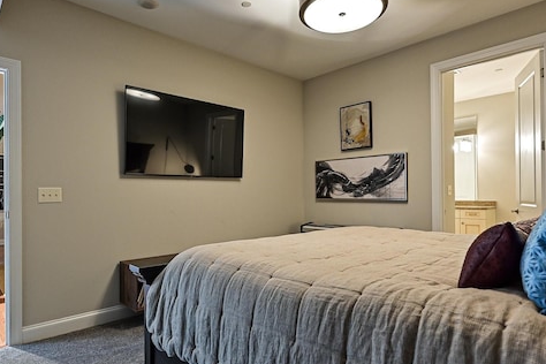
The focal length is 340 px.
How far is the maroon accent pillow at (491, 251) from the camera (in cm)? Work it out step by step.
Opposite edges: (457, 286), (525, 237)
Real size ≈ 25.5 cm
Apparent size = √((525 - 457)² + (286 - 237)²) = 84 px
Depth = focal length · real size / apparent size = 340 · 25.5 / 84 = 103.2 cm
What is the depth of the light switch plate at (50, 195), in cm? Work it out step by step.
Opposite edges: (37, 195), (62, 195)
Real size ≈ 18.9 cm
Apparent size = 62 - 37 = 25 px
Depth = focal length · real size / apparent size = 340 · 18.9 / 25 = 257.0 cm
